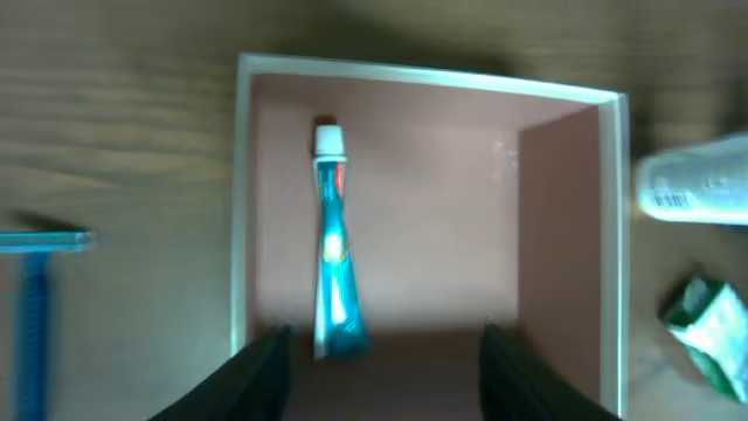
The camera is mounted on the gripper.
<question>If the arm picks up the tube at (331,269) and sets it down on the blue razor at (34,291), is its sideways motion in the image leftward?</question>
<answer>yes</answer>
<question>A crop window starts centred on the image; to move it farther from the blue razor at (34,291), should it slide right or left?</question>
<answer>right</answer>
